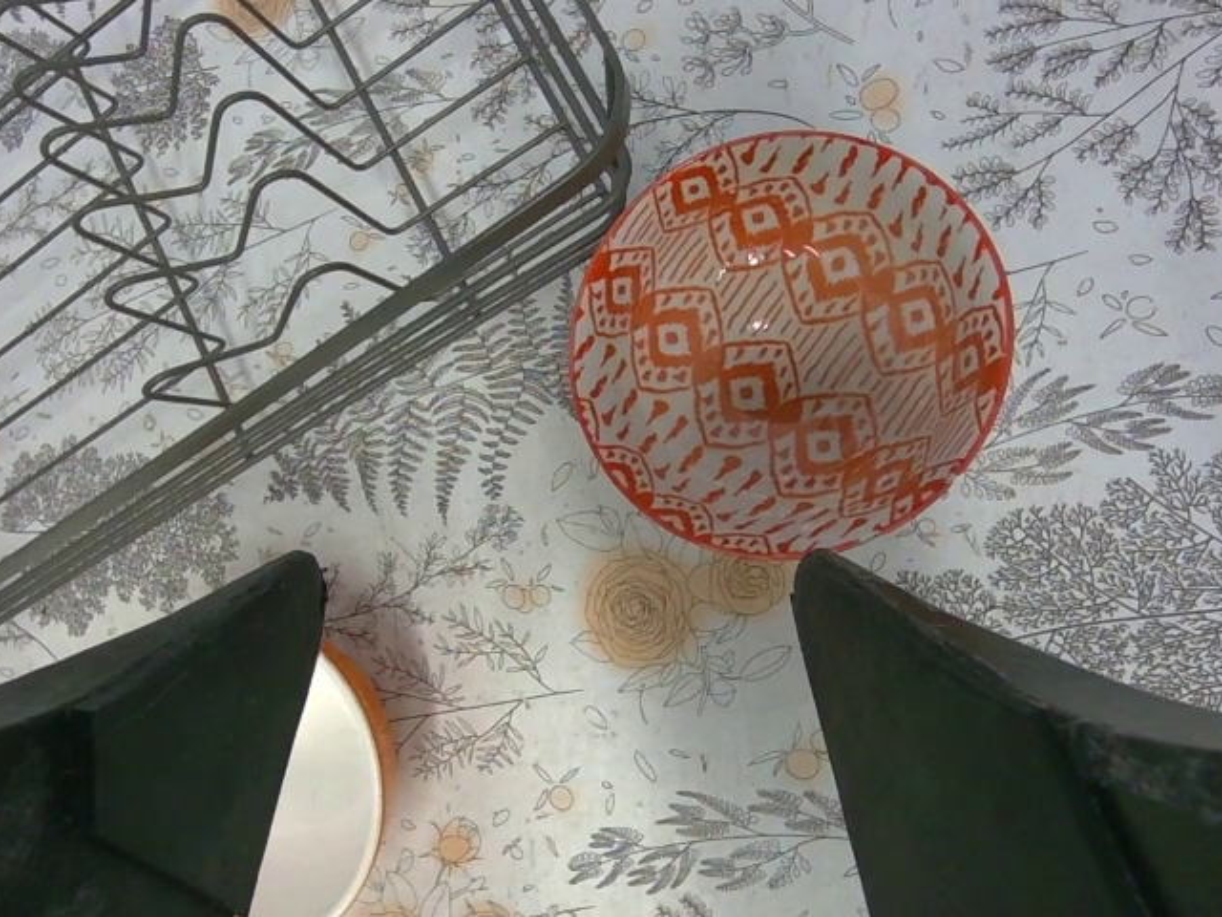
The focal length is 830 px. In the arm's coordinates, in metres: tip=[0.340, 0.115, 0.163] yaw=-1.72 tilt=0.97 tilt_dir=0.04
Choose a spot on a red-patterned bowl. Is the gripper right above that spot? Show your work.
Red-patterned bowl: pixel (793, 323)
Going straight down, the gripper lands at: (683, 547)
Gap right in the image ≈ 0.042 m
Gap up in the image ≈ 0.073 m
Image right, in the arm's axes = (cos(yaw), sin(yaw)) = (cos(-1.72), sin(-1.72)) = (-0.149, -0.989)
Image up, in the arm's axes = (-sin(yaw), cos(yaw)) = (0.989, -0.149)
Move = gap right * image right + gap up * image up = 0.042 * (-0.149, -0.989) + 0.073 * (0.989, -0.149) = (0.066, -0.052) m
Target = tip + move = (0.340, 0.115) + (0.066, -0.052) = (0.406, 0.063) m
Length of the move = sqrt(0.066^2 + (-0.052)^2) = 0.084 m
Lined up (within 0.02 m)? 0.084 >= 0.02, so no
